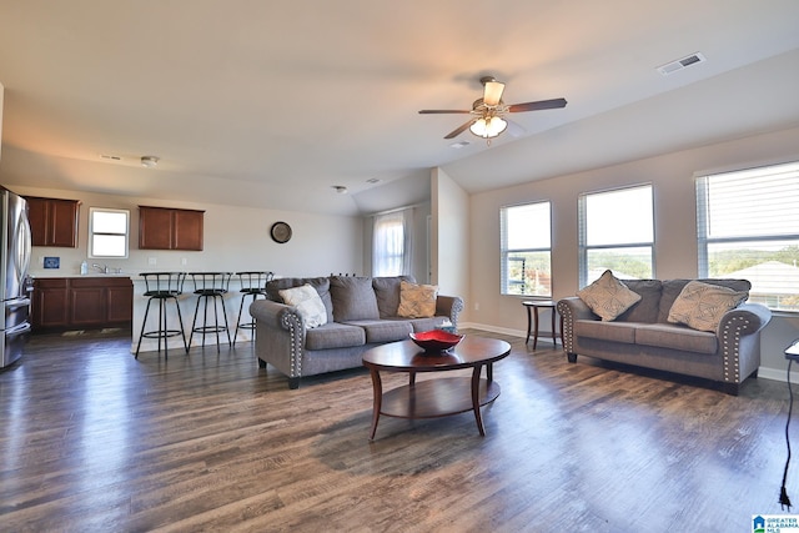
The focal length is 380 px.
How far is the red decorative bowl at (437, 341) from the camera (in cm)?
262.1
